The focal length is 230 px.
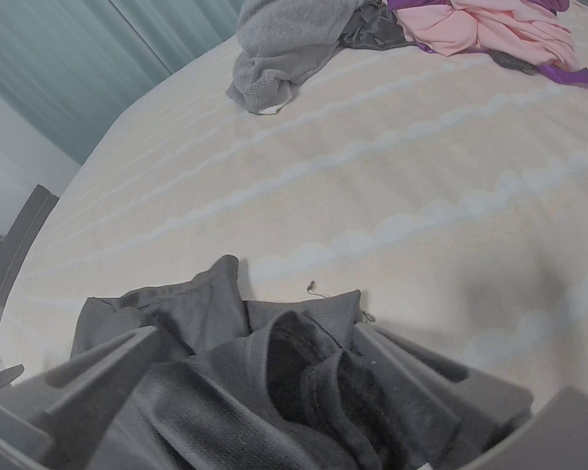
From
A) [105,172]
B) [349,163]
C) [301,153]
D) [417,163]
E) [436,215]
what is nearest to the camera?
[436,215]

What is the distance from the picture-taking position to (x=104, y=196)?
36.8 centimetres

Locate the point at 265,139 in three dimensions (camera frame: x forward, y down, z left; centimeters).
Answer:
(22.9, -10.2, 2.8)

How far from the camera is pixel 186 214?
0.22 metres

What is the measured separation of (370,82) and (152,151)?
1.283 feet

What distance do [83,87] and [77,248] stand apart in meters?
1.80

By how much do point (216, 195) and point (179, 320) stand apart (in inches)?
4.92

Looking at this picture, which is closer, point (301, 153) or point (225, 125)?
point (301, 153)

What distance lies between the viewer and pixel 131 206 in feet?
0.93

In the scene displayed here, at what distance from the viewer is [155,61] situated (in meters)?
1.05

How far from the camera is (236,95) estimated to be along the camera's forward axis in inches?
10.36

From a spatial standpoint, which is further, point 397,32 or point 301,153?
point 397,32

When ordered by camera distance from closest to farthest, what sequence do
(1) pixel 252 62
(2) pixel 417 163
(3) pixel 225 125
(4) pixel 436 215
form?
(4) pixel 436 215
(2) pixel 417 163
(1) pixel 252 62
(3) pixel 225 125

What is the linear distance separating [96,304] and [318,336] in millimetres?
224

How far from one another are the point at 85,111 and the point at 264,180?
219.1cm

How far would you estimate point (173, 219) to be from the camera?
0.725ft

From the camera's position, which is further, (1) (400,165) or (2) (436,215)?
(1) (400,165)

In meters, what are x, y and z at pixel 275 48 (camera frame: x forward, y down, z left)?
(0.229, -0.231, 0.014)

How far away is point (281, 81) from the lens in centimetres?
24.5

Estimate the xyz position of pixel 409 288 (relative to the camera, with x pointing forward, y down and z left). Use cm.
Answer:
(11.7, 2.9, -6.2)

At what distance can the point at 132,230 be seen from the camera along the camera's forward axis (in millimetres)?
248

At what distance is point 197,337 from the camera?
13.0cm

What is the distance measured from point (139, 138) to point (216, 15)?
109.3 centimetres
